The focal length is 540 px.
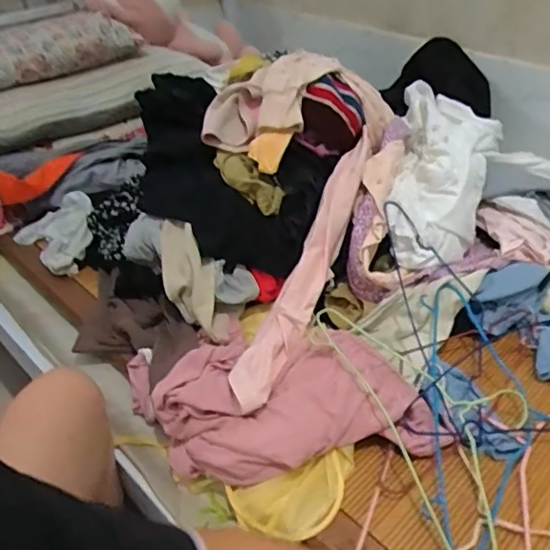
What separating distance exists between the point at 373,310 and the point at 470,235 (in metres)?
0.213

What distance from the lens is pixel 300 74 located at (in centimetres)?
90.2

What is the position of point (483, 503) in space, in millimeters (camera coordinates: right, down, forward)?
(244, 267, 627)

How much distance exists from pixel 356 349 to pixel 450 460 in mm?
182

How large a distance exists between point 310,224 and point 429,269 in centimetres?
20.0

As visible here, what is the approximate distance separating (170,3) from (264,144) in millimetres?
788

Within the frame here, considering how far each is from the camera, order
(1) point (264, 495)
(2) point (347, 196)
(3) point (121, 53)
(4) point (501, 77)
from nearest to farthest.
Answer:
(1) point (264, 495), (2) point (347, 196), (3) point (121, 53), (4) point (501, 77)

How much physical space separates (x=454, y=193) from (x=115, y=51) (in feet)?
2.667

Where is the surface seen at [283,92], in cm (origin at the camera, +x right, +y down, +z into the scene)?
(1.4, -30.6, 89.8)

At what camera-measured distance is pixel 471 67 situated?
1.391 metres

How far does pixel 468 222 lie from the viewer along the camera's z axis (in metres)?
0.884

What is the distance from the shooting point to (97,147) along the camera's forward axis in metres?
1.160

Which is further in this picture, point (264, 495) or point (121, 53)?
point (121, 53)

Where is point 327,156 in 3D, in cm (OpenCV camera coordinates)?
(8.7, -19.9, 90.0)

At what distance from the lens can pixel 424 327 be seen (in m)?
0.836

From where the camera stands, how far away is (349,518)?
61.1 cm

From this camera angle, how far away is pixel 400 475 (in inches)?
25.77

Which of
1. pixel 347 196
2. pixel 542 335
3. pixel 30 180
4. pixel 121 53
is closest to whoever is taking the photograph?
pixel 542 335

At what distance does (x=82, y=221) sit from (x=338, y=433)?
0.613m

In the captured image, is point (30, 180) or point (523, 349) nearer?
point (523, 349)

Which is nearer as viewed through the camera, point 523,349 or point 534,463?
point 534,463

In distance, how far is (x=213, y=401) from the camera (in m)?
0.694

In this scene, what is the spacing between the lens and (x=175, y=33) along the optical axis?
1.401 meters
